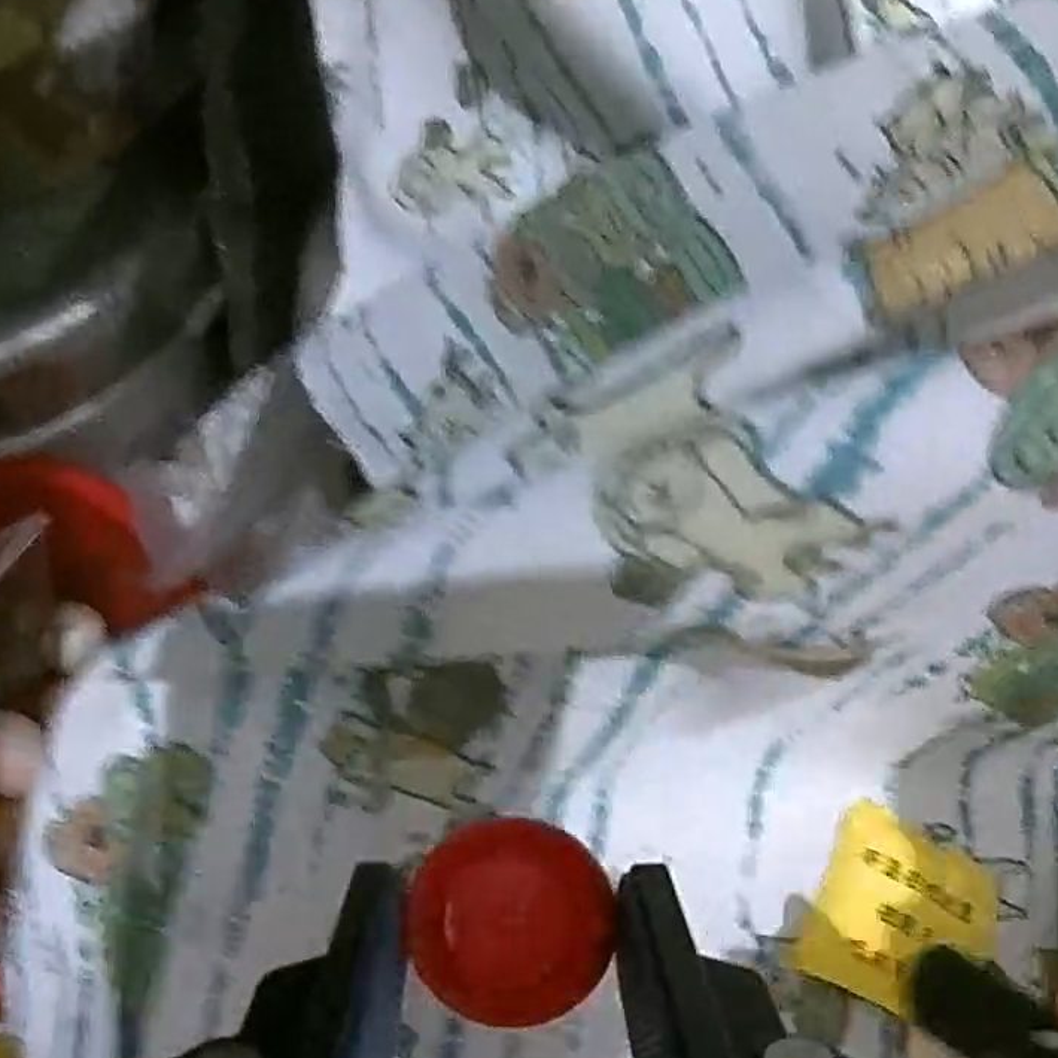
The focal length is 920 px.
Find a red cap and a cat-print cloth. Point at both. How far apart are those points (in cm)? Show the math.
Red cap: at (513, 911), depth ≈ 12.5 cm
Cat-print cloth: at (944, 325), depth ≈ 10.8 cm
Difference across the image ≈ 9.9 cm
Depth difference = 12.5 - 10.8 = 1.7 cm
Straight-line distance = √(difference across the image² + depth difference²) = √(9.9² + 1.7²) = 10.0 cm
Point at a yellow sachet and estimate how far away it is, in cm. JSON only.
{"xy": [893, 897], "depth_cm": 25.2}
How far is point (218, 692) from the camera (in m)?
0.221
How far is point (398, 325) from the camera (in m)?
0.248
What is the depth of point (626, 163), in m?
0.189
